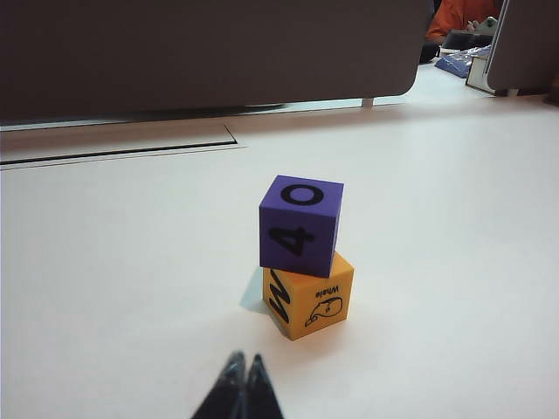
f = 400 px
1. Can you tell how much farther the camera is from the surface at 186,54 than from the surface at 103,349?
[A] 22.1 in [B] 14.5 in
[B] 14.5 in
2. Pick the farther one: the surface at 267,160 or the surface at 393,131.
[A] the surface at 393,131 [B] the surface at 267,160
[A] the surface at 393,131
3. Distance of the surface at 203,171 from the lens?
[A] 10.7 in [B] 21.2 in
[B] 21.2 in
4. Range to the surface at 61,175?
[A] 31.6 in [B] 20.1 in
[B] 20.1 in
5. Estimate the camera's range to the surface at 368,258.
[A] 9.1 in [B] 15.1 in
[B] 15.1 in
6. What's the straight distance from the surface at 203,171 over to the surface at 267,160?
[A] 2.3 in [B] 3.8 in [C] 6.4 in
[B] 3.8 in
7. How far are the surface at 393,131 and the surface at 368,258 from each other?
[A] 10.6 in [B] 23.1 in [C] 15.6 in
[C] 15.6 in
